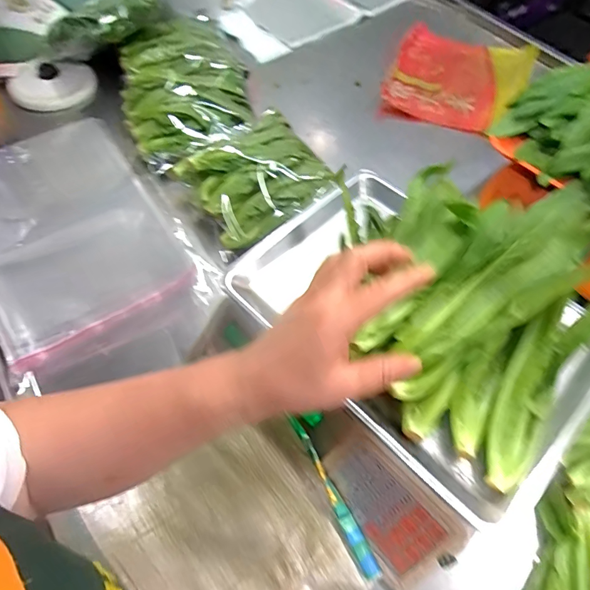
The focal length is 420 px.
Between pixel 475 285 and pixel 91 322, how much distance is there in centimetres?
44.6

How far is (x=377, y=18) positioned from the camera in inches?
35.25

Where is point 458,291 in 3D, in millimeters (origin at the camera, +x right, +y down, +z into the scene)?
(140, -3, 360)

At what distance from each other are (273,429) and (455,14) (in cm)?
93.6

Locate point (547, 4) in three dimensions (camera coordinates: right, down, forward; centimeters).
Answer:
(85.1, -98.0, 141.8)

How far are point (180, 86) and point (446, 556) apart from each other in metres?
0.706

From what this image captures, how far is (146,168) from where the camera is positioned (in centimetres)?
65.8

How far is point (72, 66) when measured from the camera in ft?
2.511

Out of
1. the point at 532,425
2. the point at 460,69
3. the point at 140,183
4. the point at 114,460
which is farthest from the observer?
the point at 460,69

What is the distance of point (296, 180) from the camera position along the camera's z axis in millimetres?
601

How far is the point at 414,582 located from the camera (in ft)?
1.245

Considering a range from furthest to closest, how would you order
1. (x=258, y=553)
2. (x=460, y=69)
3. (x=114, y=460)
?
(x=460, y=69)
(x=258, y=553)
(x=114, y=460)

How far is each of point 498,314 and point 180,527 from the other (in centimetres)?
36.3

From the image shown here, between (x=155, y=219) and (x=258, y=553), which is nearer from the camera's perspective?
(x=258, y=553)

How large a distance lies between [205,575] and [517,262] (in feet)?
1.340

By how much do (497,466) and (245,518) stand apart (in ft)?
0.803

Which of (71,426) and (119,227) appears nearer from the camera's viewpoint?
(71,426)

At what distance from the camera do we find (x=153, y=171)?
655 millimetres

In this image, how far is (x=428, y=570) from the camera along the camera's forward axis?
370 millimetres

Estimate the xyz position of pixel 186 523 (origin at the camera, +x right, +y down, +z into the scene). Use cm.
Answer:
(-10.8, 22.9, 42.0)

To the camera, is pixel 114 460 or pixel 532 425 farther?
pixel 532 425

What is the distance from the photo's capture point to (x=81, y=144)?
0.740m

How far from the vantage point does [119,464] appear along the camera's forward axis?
292 mm
